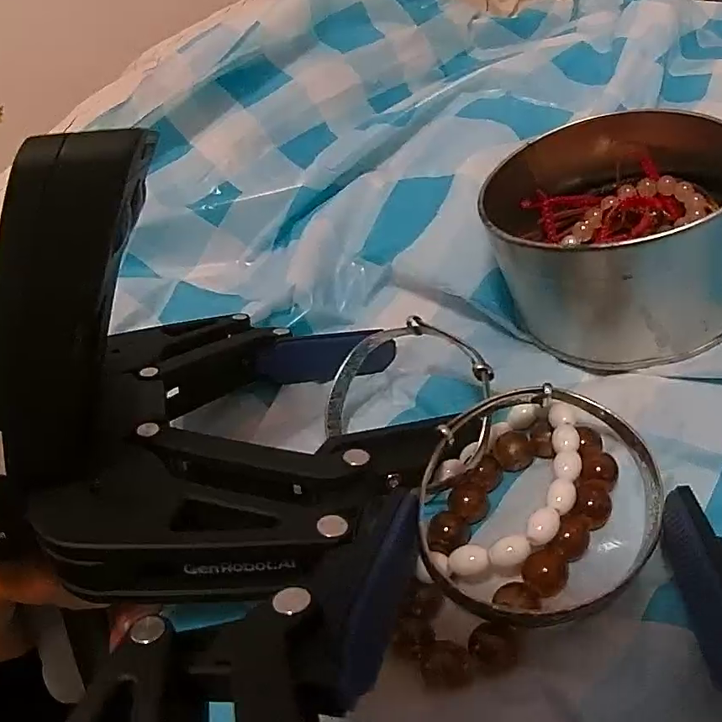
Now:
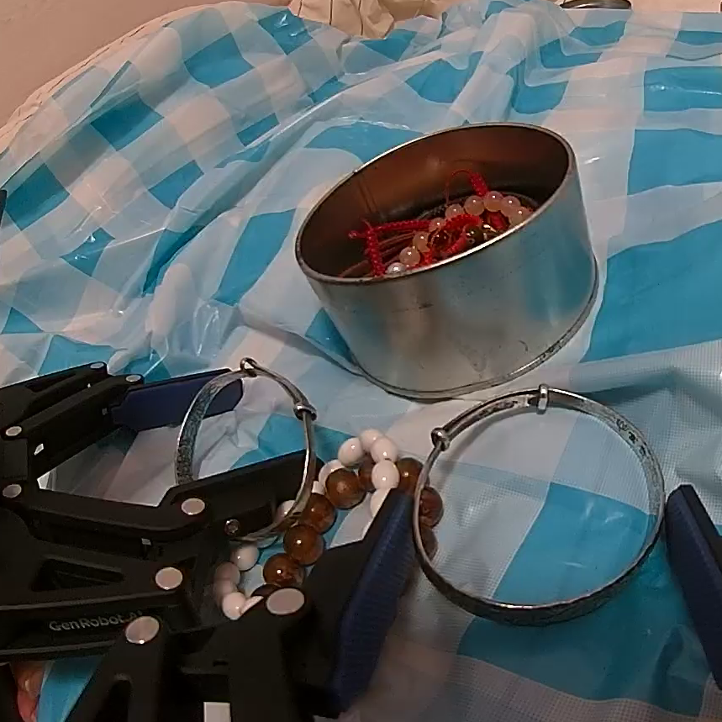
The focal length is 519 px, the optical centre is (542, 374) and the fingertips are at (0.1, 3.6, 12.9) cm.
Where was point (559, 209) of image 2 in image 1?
out of view
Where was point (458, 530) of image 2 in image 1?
[636, 497]
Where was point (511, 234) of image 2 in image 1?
[709, 220]
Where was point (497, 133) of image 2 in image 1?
[670, 119]
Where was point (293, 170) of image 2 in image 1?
[443, 138]
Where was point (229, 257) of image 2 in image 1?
[374, 218]
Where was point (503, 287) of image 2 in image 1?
[694, 268]
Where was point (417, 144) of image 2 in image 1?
[593, 121]
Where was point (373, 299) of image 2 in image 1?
[560, 267]
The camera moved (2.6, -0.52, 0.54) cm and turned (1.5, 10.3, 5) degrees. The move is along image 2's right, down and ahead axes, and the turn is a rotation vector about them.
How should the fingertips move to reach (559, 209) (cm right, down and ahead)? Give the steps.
Match in image 1: out of view, so can't triangulate
Estimated depth: about 14.0 cm
Right of the camera: about 0.5 cm
Down from the camera: about -4.6 cm
From the fingertips = (right, down, depth) - fingertips = (0.5, -4.6, 14.0) - (0.1, 3.6, 12.9) = (0.4, -8.2, 1.1) cm
Would closing now pinch that exact spot? no
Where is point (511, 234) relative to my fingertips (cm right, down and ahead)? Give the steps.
Match in image 1: (709, 220)
Lens distortion: too large to triangulate
Estimated depth: about 13.2 cm
Right of the camera = (x - centre x) * depth / focal length = (511 - 542) * 13.2 / 519 = -0.8 cm
Down from the camera = (y - centre y) * depth / focal length = (234 - 374) * 13.2 / 519 = -3.6 cm
From the fingertips = (right, down, depth) - fingertips = (-0.8, -3.6, 13.2) - (0.1, 3.6, 12.9) = (-0.9, -7.2, 0.3) cm
Would closing now pinch that exact spot? no
